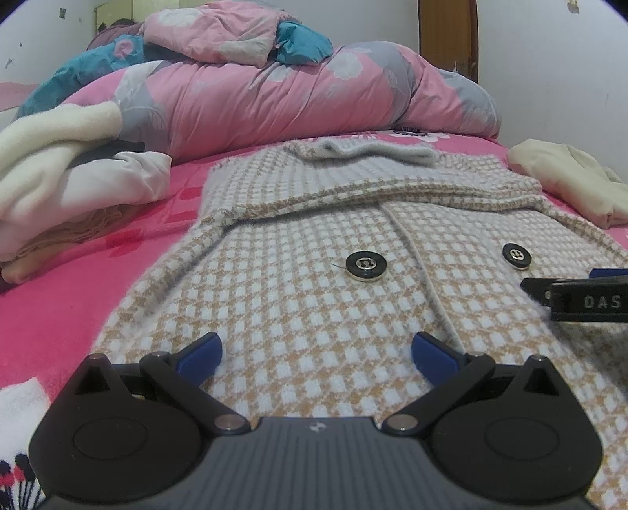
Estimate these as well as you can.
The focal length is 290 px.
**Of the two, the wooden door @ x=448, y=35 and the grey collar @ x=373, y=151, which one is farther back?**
The wooden door.

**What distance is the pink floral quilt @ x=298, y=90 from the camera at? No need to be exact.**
Roughly 52 centimetres.

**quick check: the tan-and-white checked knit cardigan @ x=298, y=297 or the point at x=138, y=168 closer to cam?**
The tan-and-white checked knit cardigan @ x=298, y=297.

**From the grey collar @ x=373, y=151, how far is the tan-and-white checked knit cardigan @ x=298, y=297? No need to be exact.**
Roughly 27 centimetres.

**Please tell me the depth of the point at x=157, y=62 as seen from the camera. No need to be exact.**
Roughly 46 centimetres.

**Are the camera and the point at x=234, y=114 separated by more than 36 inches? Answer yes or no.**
No.

